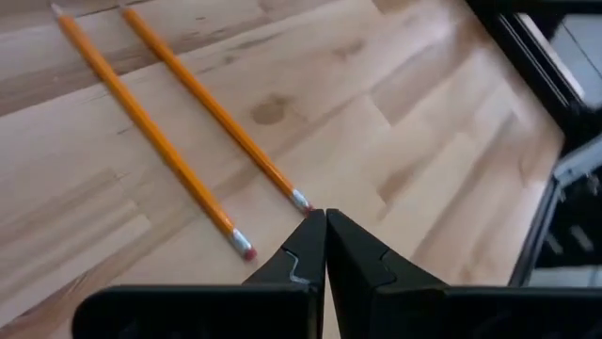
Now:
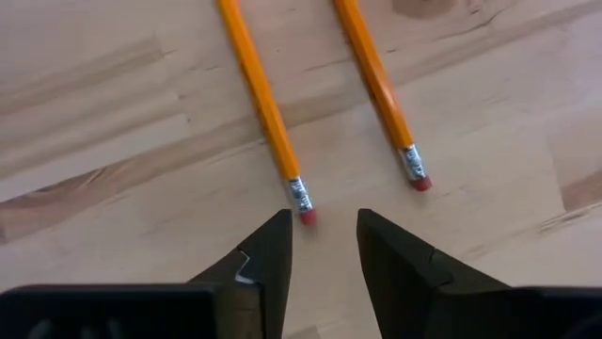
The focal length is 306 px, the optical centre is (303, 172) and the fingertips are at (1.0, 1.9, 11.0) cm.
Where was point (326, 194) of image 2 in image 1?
[256, 237]
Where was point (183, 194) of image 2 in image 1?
[157, 271]
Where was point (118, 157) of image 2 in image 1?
[96, 261]
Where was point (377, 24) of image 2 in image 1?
[250, 131]
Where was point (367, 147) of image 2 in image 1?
[270, 201]
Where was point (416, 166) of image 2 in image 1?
[302, 202]
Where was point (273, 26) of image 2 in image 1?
[190, 145]
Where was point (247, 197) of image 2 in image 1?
[205, 257]
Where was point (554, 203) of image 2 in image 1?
[378, 201]
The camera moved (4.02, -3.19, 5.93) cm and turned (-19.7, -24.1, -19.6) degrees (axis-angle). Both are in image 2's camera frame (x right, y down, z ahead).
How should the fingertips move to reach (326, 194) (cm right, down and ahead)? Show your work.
In image 1: (256, 237)
Lens distortion: small
With the camera's turn undone = (256, 237) rotated by (19.7, 24.1, 19.6) degrees = (385, 134)
Parallax in y = 134 - 194 = -60 px
Pixels from centre = 134 - 172 = -38 px
Depth = (focal length · move down - pixels from centre · move ahead) / parallax = (306 · (-3.19) - (-38) · 5.93) / (-60) = (-976.14 - (-225.34)) / (-60) = -750.8 / (-60) = 12.5 cm
Right of the camera = (x - centre x) · depth / focal length = (326 - 303) · 12.5 / 306 = 0.9 cm
Down from the camera = (y - centre y) · depth / focal length = (194 - 172) · 12.5 / 306 = 0.9 cm
From the fingertips = (right, down, depth) - fingertips = (0.9, 0.9, 12.5) - (1.0, 1.9, 11.0) = (-0.1, -1.0, 1.5) cm
Between the fingers? no
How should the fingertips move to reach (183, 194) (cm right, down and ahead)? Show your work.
In image 1: (157, 271)
Lens distortion: small
With the camera's turn undone = (157, 271) rotated by (19.7, 24.1, 19.6) degrees = (292, 132)
Parallax in x = 292 - 183 = 109 px
Pixels from centre = 292 - 303 = -11 px
Depth = (focal length · move right - pixels from centre · move ahead) / parallax = (306 · 4.02 - (-11) · 5.93) / 109 = (1230.12 - (-65.23)) / 109 = 1295.35 / 109 = 11.9 cm
Right of the camera = (x - centre x) · depth / focal length = (183 - 303) · 11.9 / 306 = -4.7 cm
Down from the camera = (y - centre y) · depth / focal length = (194 - 172) · 11.9 / 306 = 0.9 cm
From the fingertips = (right, down, depth) - fingertips = (-4.7, 0.9, 11.9) - (1.0, 1.9, 11.0) = (-5.7, -1.0, 0.9) cm
Between the fingers? no
